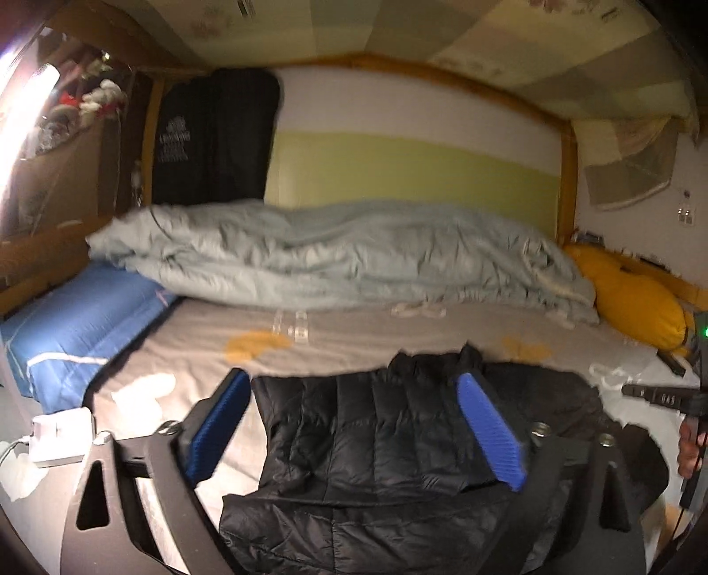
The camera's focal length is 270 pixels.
The distance between the lens and the black quilted puffer jacket at (380, 446) is 26.6 cm.
The distance between the lens and the crumpled pale duvet at (336, 256) is 71.5 cm.
The distance between the lens and the spot at (483, 404) is 8.8 cm.
The distance between the lens and the spot at (139, 414) is 26.9 cm.
